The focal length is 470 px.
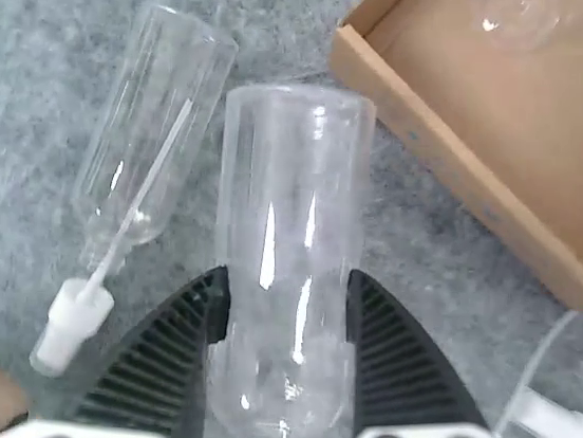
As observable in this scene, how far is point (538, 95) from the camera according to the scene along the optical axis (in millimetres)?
225

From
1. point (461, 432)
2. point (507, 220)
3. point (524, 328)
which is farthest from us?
point (524, 328)

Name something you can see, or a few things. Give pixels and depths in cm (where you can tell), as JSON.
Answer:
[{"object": "clear bottle", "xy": [293, 229]}, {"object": "cardboard box", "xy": [449, 156], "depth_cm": 18.0}]

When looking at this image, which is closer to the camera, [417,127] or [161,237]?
[417,127]

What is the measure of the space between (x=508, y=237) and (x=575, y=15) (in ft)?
0.372

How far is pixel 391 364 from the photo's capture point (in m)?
0.098

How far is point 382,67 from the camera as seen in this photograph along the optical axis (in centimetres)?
17.3

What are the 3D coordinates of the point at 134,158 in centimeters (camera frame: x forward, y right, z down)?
(23.4, -7.7, -3.0)

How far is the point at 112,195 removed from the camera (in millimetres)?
235

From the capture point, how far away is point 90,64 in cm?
23.6

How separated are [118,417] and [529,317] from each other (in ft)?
0.666

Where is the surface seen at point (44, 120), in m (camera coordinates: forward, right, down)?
(0.237, -0.122, -0.049)

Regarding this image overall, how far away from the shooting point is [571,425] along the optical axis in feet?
0.702

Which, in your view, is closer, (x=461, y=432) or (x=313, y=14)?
(x=461, y=432)

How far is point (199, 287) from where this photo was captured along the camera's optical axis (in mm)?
119

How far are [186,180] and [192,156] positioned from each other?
1.2 cm

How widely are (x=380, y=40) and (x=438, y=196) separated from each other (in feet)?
0.262

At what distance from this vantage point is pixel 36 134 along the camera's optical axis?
238 millimetres
